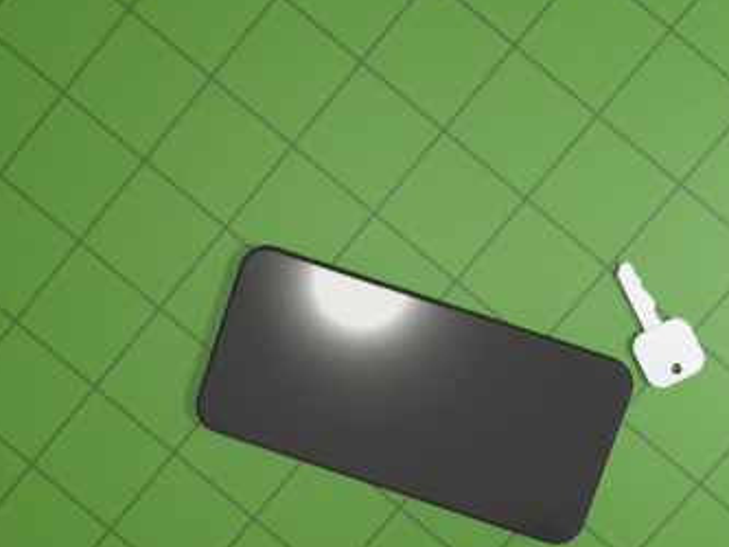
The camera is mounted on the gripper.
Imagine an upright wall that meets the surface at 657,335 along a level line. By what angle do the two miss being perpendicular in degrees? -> Roughly 2 degrees
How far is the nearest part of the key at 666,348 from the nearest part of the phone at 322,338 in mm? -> Roughly 5 mm
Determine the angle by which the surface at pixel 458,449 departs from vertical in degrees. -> Roughly 90 degrees
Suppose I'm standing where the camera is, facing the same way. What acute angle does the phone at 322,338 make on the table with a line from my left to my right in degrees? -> Roughly 18 degrees
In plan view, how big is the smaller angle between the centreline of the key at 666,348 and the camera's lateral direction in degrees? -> Roughly 63 degrees
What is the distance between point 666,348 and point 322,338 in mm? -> Roughly 123 mm
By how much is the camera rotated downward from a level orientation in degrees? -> Roughly 87 degrees
